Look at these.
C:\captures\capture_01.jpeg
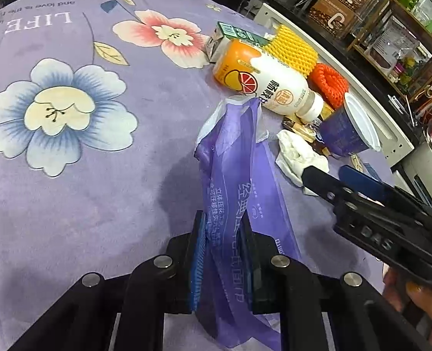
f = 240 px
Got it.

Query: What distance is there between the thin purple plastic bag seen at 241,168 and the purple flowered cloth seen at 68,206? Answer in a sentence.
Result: A string stretched from the thin purple plastic bag seen at 241,168 to the purple flowered cloth seen at 68,206 would measure 4.5 inches.
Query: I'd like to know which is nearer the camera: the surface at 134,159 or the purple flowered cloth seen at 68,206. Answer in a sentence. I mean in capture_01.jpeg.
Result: Of the surface at 134,159 and the purple flowered cloth seen at 68,206, nearest the camera position is the purple flowered cloth seen at 68,206.
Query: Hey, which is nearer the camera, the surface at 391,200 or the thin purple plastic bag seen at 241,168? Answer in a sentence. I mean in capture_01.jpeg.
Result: Measured from the camera, the closer of the surface at 391,200 and the thin purple plastic bag seen at 241,168 is the thin purple plastic bag seen at 241,168.
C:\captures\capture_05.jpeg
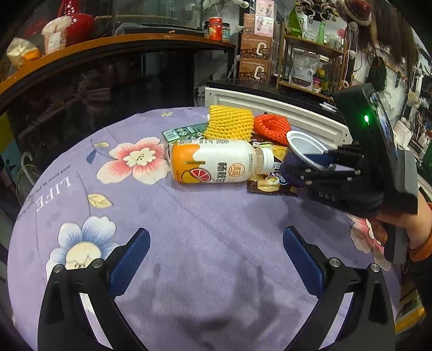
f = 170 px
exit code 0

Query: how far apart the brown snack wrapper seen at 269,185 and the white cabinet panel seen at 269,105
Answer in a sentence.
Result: The brown snack wrapper seen at 269,185 and the white cabinet panel seen at 269,105 are 23.2 inches apart.
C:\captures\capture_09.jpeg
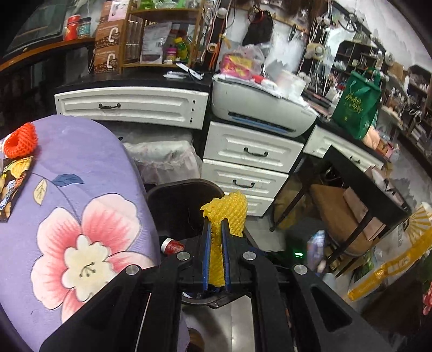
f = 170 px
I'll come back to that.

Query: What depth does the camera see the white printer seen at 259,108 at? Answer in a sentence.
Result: The distance between the lens and the white printer seen at 259,108 is 20.5 inches.
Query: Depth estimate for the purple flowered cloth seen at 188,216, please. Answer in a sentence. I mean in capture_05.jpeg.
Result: Seen from the camera, the purple flowered cloth seen at 188,216 lies at a depth of 7.8 inches.
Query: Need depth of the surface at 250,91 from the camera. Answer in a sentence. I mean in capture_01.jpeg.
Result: The depth at the surface at 250,91 is 10.1 inches.
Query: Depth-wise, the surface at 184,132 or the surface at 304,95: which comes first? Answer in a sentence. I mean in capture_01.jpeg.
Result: Checking the surface at 184,132 against the surface at 304,95, the one with less depth is the surface at 184,132.
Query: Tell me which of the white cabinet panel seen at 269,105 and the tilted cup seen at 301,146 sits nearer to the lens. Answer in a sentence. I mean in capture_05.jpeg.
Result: Between the white cabinet panel seen at 269,105 and the tilted cup seen at 301,146, the lens is nearest to the tilted cup.
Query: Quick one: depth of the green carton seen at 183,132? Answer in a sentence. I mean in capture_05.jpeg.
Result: The green carton seen at 183,132 lies at roughly 10.1 inches from the camera.
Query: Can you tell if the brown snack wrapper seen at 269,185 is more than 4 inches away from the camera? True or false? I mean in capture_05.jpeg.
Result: true
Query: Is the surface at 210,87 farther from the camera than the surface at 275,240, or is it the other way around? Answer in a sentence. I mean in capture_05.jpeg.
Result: Depth comparison of the surface at 210,87 and the surface at 275,240: the farther is the surface at 210,87.
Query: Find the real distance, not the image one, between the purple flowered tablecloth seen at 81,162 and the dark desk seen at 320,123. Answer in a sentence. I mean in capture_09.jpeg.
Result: The vector from the purple flowered tablecloth seen at 81,162 to the dark desk seen at 320,123 has a length of 31.6 inches.
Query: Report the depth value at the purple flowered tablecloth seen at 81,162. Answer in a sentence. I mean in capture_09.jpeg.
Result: Seen from the camera, the purple flowered tablecloth seen at 81,162 lies at a depth of 7.2 inches.
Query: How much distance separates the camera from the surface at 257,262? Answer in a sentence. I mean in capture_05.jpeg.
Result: The camera sees the surface at 257,262 at a depth of 6.1 inches.
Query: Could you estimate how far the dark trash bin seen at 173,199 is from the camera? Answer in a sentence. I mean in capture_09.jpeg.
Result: Relative to the camera, the dark trash bin seen at 173,199 sits at a depth of 18.0 inches.
